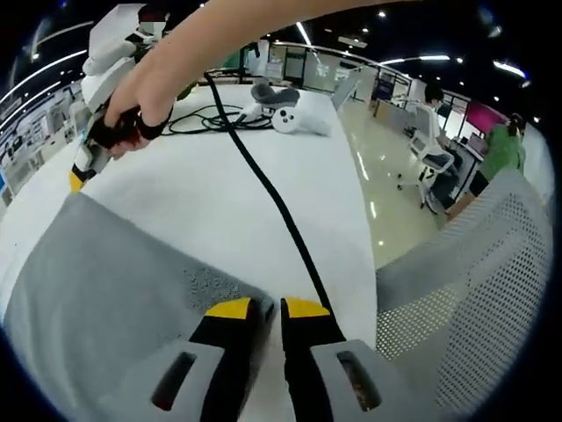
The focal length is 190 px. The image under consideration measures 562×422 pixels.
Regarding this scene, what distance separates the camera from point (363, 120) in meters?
3.994

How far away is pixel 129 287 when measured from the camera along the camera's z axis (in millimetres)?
114

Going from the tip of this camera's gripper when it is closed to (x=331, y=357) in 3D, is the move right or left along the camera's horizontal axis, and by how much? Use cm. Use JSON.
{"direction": "right", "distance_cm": 2.3}

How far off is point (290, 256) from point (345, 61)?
6651 millimetres

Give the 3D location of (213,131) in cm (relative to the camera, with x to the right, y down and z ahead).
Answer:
(-13.6, -18.3, 37.3)

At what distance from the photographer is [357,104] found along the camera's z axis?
500.6 centimetres

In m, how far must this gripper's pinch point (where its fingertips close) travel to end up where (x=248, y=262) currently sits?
0.037

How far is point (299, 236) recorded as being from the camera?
182 millimetres

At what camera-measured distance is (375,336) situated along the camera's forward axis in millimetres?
110

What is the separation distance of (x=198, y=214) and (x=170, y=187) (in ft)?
0.234

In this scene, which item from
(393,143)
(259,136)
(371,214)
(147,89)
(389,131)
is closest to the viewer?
(147,89)

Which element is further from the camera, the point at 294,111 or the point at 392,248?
the point at 392,248

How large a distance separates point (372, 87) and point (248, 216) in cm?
657.3

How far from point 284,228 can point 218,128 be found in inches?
11.87

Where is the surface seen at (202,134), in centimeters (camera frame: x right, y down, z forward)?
(-15.6, -16.8, 35.5)

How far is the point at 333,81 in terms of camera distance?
4.677 meters

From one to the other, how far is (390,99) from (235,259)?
6552 millimetres

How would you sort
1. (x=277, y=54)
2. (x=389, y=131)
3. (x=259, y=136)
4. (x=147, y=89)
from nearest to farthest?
(x=147, y=89)
(x=259, y=136)
(x=389, y=131)
(x=277, y=54)

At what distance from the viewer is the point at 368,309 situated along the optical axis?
128 millimetres

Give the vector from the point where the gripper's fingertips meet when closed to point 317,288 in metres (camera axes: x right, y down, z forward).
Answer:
(0.038, 0.012, 0.018)

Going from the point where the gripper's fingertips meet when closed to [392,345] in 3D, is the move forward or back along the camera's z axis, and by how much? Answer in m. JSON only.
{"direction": "back", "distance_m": 0.025}

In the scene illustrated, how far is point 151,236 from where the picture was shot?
0.515ft

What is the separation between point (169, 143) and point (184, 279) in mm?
304

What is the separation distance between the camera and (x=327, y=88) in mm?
4928

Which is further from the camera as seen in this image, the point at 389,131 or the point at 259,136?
the point at 389,131

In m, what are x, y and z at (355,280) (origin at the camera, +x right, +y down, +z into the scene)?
(0.072, 0.061, 0.149)

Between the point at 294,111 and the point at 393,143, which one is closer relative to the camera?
the point at 294,111
